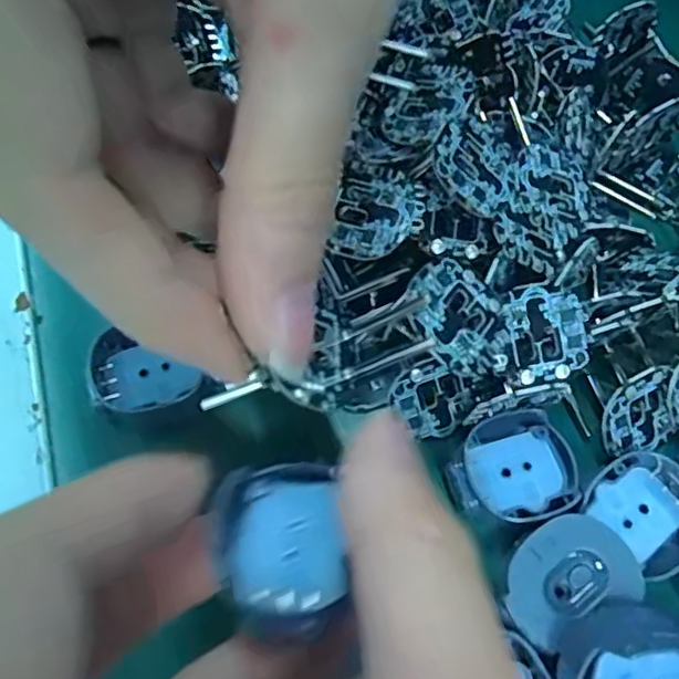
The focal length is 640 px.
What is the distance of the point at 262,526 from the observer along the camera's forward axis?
0.356ft

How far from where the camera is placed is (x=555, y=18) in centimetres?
19.2

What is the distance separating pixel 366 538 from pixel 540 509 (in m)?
0.074

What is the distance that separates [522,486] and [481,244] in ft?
0.186

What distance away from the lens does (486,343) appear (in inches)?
5.13

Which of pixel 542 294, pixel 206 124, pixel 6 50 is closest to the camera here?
pixel 6 50

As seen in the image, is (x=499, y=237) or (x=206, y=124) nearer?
(x=206, y=124)

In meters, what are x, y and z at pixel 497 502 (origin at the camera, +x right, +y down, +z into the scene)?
(0.036, 0.037, 0.145)

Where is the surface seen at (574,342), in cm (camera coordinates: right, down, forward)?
(5.3, 0.1, 14.3)

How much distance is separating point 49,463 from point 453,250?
0.109 metres

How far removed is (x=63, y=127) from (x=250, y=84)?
2.7 cm

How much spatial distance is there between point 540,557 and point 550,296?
0.185ft

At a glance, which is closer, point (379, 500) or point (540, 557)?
point (379, 500)

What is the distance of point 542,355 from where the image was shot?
14.3 cm

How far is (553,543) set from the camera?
135mm

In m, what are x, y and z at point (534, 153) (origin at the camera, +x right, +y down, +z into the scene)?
(0.048, -0.045, 0.156)

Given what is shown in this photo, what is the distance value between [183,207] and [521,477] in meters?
0.095

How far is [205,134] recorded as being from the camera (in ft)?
0.405

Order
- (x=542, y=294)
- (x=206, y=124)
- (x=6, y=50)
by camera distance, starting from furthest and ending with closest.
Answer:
1. (x=542, y=294)
2. (x=206, y=124)
3. (x=6, y=50)

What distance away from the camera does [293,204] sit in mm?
94

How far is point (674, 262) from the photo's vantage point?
0.167m

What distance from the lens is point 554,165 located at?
0.158m
